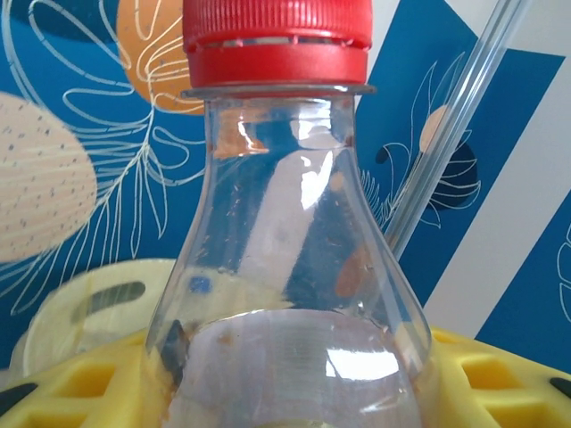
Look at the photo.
Operator: What's the distance between the surface at [442, 354] and the surface at [413, 18]? Tell me briefly.
Robot: Just about 0.59m.
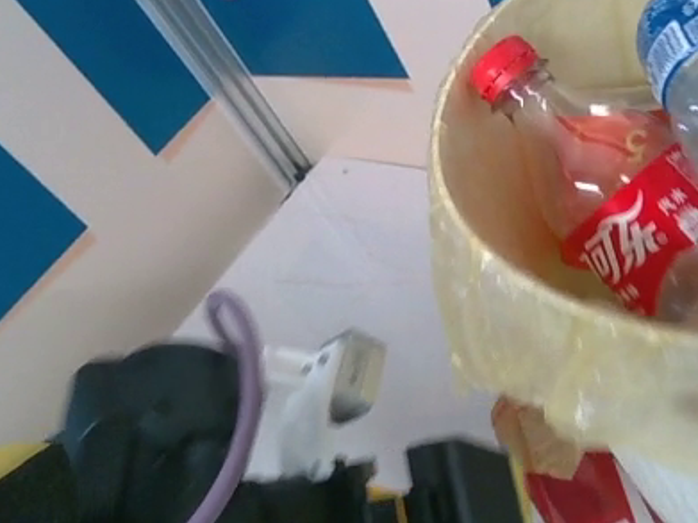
Operator: What's the distance between the surface at [352, 257] and the surface at [570, 168]? Tell me briefly.
Robot: Just about 0.46m.
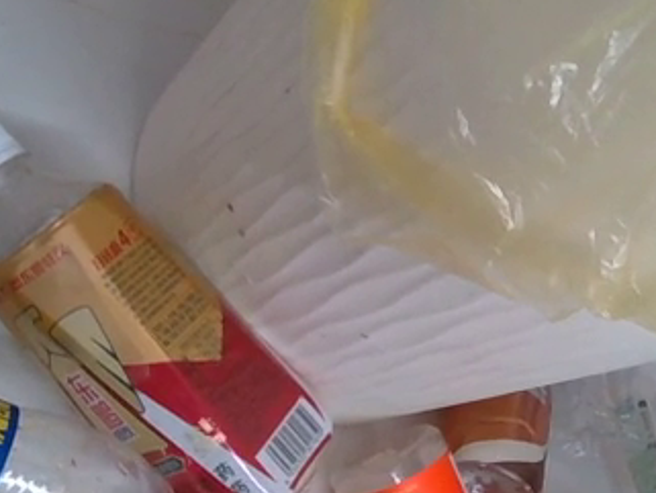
Operator: What's the distance between the surface at [205, 330] and the surface at [544, 234]? Tell me briefly.
Robot: Just about 0.15m.
